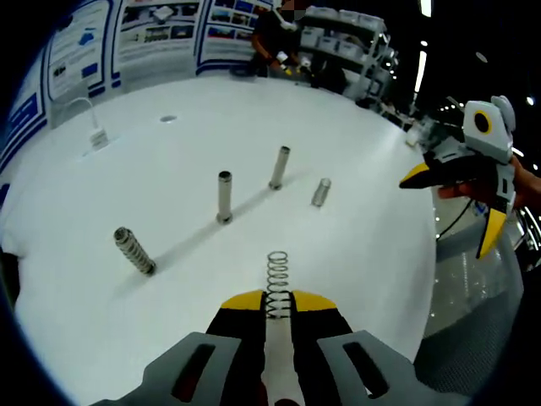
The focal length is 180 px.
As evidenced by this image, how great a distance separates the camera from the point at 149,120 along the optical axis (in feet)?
1.02

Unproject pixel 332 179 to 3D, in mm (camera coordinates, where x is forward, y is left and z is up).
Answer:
(279, -96, 45)

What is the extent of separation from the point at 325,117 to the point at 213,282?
0.61 metres

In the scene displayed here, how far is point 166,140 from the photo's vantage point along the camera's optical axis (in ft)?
0.85

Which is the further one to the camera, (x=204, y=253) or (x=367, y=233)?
(x=367, y=233)

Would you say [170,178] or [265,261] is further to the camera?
[170,178]

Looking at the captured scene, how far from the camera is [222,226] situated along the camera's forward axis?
17.6 cm

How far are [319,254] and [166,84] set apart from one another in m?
0.98

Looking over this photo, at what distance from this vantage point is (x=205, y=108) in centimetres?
39.4

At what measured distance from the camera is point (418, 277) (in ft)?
0.59

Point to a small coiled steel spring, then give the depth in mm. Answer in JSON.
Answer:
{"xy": [277, 272], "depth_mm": 155}

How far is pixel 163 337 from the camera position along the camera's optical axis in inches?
3.59

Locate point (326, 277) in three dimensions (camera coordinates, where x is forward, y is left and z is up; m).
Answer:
(0.161, -0.052, -0.069)

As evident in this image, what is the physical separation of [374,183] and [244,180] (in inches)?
9.88

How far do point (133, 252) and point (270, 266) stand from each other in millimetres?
116

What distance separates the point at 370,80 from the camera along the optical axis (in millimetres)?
2169

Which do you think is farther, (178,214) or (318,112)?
(318,112)

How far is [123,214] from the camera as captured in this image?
15.1 centimetres
